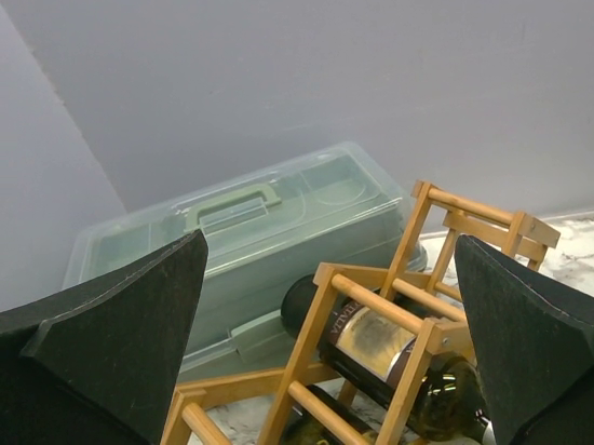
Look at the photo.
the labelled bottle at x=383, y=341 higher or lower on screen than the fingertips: lower
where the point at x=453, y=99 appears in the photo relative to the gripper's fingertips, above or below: above
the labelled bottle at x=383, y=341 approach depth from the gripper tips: 0.053 m
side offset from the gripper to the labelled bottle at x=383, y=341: 0.037 m to the right
